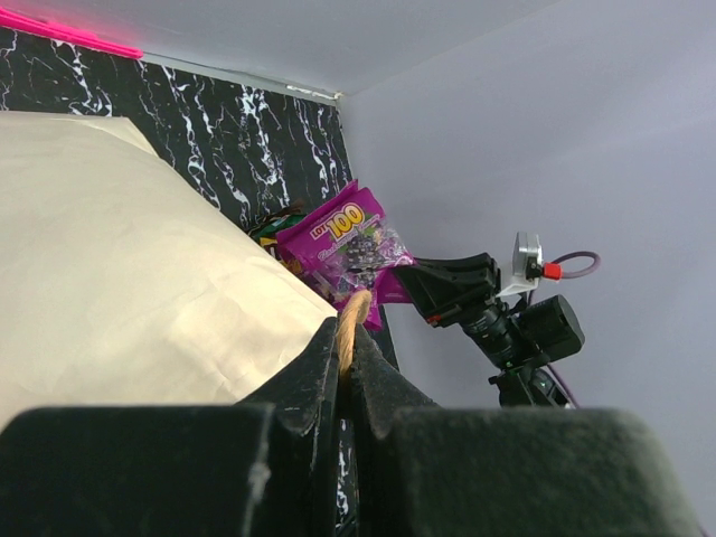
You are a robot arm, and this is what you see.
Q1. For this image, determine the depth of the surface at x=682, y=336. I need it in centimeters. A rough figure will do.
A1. 67

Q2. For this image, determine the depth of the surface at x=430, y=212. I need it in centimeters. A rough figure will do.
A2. 86

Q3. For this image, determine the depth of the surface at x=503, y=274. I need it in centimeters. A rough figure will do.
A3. 51

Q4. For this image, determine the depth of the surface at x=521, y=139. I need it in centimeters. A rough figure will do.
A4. 75

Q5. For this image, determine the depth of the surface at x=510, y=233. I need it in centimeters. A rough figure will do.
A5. 78

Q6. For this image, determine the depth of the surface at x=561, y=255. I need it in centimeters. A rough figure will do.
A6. 74

